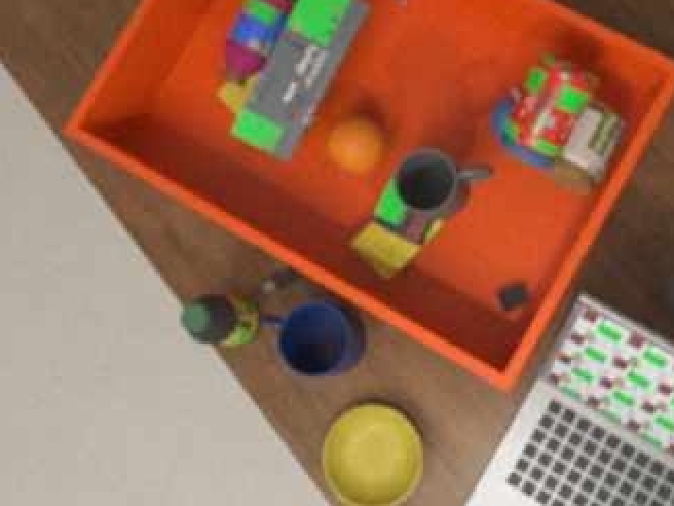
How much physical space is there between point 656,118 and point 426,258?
325 mm

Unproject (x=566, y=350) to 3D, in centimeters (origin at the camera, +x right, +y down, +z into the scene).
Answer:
(24.9, 10.7, 95.4)

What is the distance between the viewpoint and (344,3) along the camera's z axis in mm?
1012

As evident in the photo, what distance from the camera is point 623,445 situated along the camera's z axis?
1.001m

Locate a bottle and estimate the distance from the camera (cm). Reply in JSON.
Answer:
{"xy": [255, 35], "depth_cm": 103.7}

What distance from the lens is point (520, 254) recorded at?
1062 millimetres

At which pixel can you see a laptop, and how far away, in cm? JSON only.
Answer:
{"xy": [648, 490], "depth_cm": 99.0}

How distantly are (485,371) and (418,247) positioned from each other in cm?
18.9

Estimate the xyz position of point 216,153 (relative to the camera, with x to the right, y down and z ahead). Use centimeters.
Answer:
(-15.2, -12.9, 117.3)

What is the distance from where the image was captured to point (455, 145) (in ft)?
3.595

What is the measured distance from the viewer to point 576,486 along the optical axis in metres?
1.010

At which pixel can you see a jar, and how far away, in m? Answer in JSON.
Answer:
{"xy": [547, 110], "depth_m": 0.924}

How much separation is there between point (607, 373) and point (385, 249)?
0.299 metres

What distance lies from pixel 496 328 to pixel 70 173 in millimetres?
1245

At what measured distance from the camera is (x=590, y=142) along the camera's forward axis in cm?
97.8

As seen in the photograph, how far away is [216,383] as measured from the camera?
1.881 m

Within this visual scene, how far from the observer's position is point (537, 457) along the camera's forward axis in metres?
1.025
